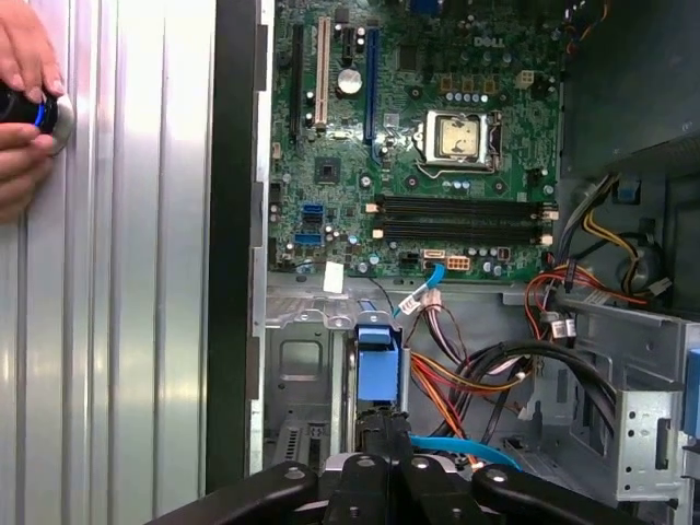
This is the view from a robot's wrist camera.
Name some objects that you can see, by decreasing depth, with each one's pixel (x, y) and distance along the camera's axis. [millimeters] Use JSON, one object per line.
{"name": "green computer motherboard", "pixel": [405, 142], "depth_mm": 369}
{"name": "black RAM slot", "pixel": [393, 230], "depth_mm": 364}
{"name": "black RAM slot", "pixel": [389, 205], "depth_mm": 363}
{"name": "silver coin cell battery", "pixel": [349, 81], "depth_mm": 358}
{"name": "black RAM slot", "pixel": [298, 36], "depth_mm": 354}
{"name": "open metal computer case", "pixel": [630, 97], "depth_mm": 296}
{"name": "black cable bundle", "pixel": [599, 392], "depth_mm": 281}
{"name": "blue plastic latch", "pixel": [378, 371], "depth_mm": 231}
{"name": "blue plastic latch", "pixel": [691, 415], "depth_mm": 229}
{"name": "blue plastic latch", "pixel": [366, 335], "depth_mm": 225}

